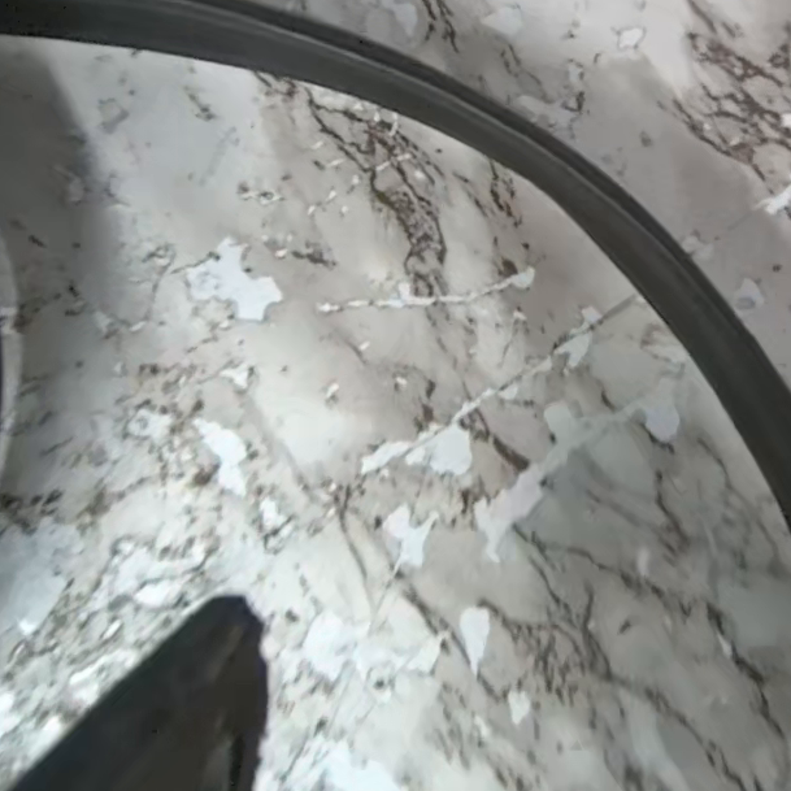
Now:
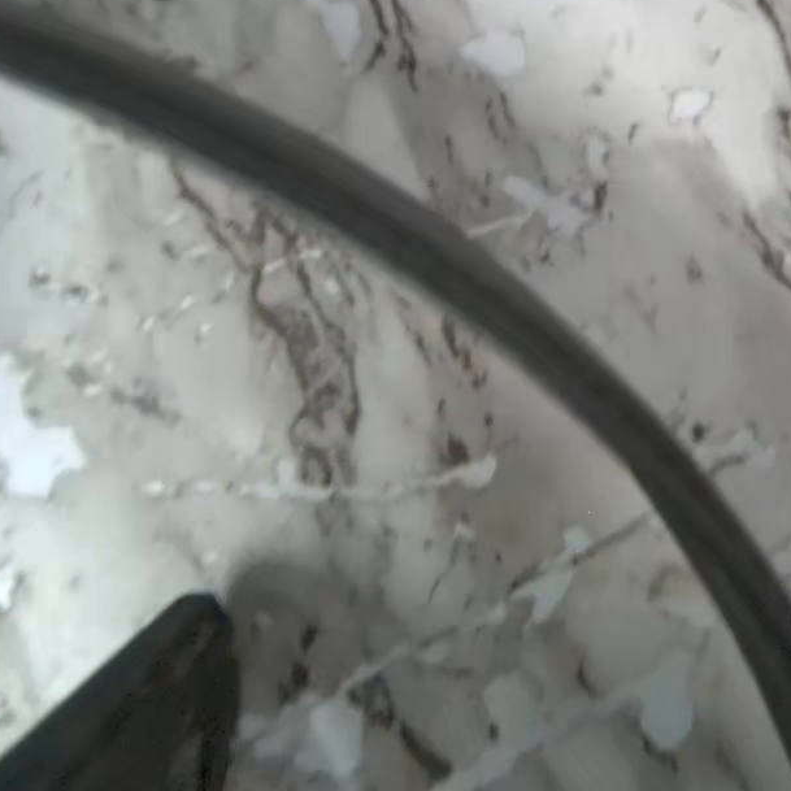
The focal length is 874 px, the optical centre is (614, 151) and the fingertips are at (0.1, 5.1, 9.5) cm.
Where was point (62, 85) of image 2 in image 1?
[262, 38]
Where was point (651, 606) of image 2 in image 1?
[644, 351]
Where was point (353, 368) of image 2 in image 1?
[438, 223]
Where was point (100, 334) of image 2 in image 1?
[282, 219]
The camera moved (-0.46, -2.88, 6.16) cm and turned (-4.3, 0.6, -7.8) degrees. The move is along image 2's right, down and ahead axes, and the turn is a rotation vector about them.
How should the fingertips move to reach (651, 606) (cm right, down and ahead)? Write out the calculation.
In image 1: (644, 351)
Lens distortion: small
With the camera's turn undone = (644, 351) rotated by (4.3, -0.6, 7.8) degrees = (612, 285)
Shift in y = 285 - 606 = -321 px
Pixels from centre = 285 - 151 = 134 px
Depth = (focal length * move down - pixels from centre * move ahead) / shift = (874 * (-2.88) - 134 * 6.16) / (-321) = (-2517.12 - 825.44) / (-321) = -3342.56 / (-321) = 10.4 cm
Right of the camera ~ 0.4 cm
Down from the camera ~ 5.1 cm
Offset = (right, down, depth) - fingertips = (0.4, 5.1, 10.4) - (0.1, 5.1, 9.5) = (0.3, 0.0, 0.9) cm
Between the fingers? maybe
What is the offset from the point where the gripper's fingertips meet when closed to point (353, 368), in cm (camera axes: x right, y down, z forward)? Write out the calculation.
In image 1: (438, 223)
Lens distortion: small
With the camera's turn undone = (438, 223) rotated by (4.3, -0.6, 7.8) degrees = (425, 132)
Shift in y = 132 - 368 = -236 px
Pixels from centre = 132 - 151 = -19 px
Depth = (focal length * move down - pixels from centre * move ahead) / shift = (874 * (-2.88) - (-19) * 6.16) / (-236) = (-2517.12 - (-117.04)) / (-236) = -2400.08 / (-236) = 10.2 cm
Right of the camera = (x - centre x) * depth / focal length = (353 - 614) * 10.2 / 874 = -3.0 cm
Down from the camera = (y - centre y) * depth / focal length = (368 - 151) * 10.2 / 874 = 2.5 cm
Offset = (right, down, depth) - fingertips = (-3.0, 2.5, 10.2) - (0.1, 5.1, 9.5) = (-3.1, -2.6, 0.7) cm
Between the fingers? no
